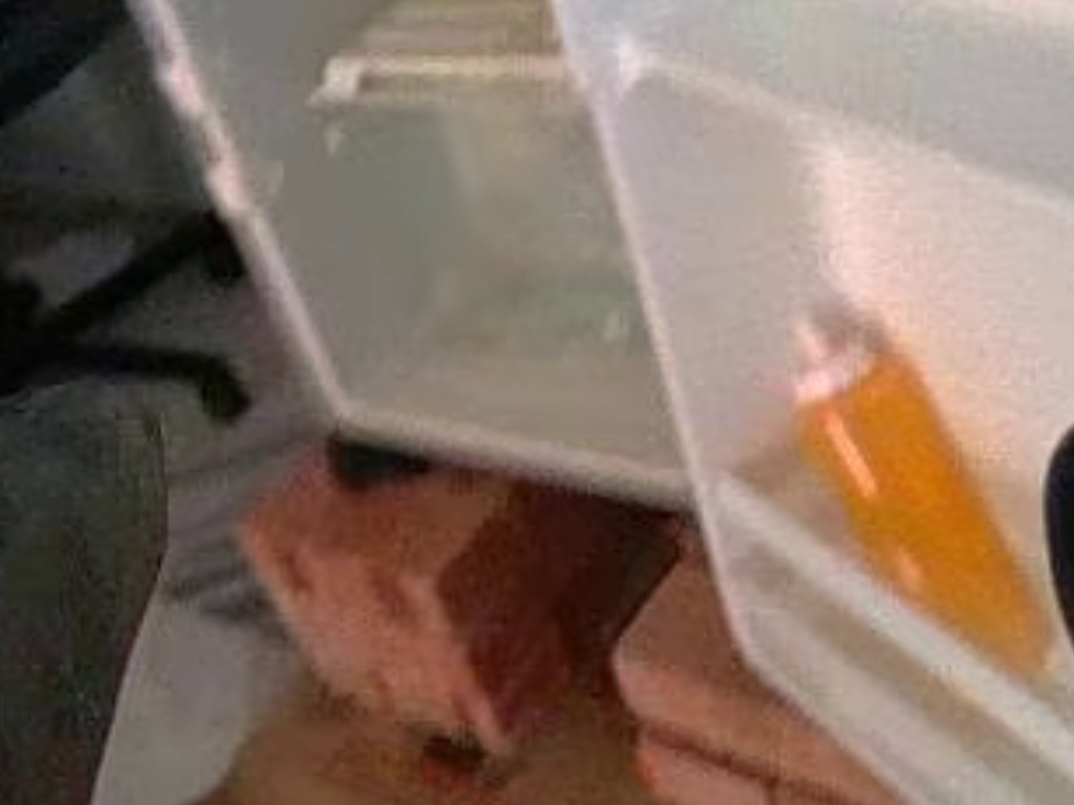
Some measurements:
Prompt: For someone behind the camera facing the same way, is the orange bottle at [869, 421] on their left-hand side?
(A) no (B) yes
Response: A

Prompt: To move the orange bottle at [869, 421] toward the middle of the image, do I slide it right or left?
(A) right (B) left
Response: B

